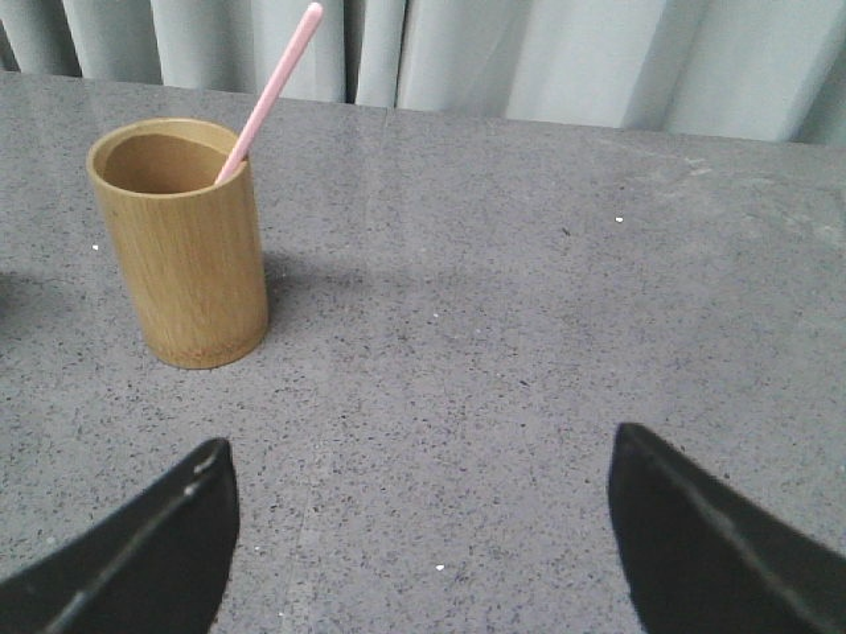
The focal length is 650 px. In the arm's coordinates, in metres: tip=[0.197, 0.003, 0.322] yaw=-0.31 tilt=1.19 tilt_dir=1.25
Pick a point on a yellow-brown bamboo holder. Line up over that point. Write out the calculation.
Yellow-brown bamboo holder: pixel (183, 245)
Where the gripper would land: below the image
Offset right in the image ≈ -0.123 m
Offset up in the image ≈ 0.202 m
Image right, in the arm's axes = (cos(yaw), sin(yaw)) = (cos(-0.31), sin(-0.31)) = (0.952, -0.305)
Image up, in the arm's axes = (-sin(yaw), cos(yaw)) = (0.305, 0.952)
Move = offset right × image right + offset up × image up = -0.123 × (0.952, -0.305) + 0.202 × (0.305, 0.952) = (-0.055, 0.230) m
New position = tip + move = (0.197, 0.003) + (-0.055, 0.230) = (0.142, 0.233) m
Distance to move = √((-0.055)² + 0.230²) = 0.236 m
Lined up already (within 0.02 m)? 0.236 ≥ 0.02, so no
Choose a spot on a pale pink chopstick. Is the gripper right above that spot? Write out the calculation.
Pale pink chopstick: pixel (271, 91)
Where the gripper would land: below the image
Offset right in the image ≈ -0.074 m
Offset up in the image ≈ 0.241 m
Image right, in the arm's axes = (cos(yaw), sin(yaw)) = (cos(-0.31), sin(-0.31)) = (0.952, -0.305)
Image up, in the arm's axes = (-sin(yaw), cos(yaw)) = (0.305, 0.952)
Move = offset right × image right + offset up × image up = -0.074 × (0.952, -0.305) + 0.241 × (0.305, 0.952) = (0.003, 0.252) m
New position = tip + move = (0.197, 0.003) + (0.003, 0.252) = (0.200, 0.255) m
Distance to move = √(0.003² + 0.252²) = 0.252 m
Lined up (within 0.02 m)? 0.252 ≥ 0.02, so no
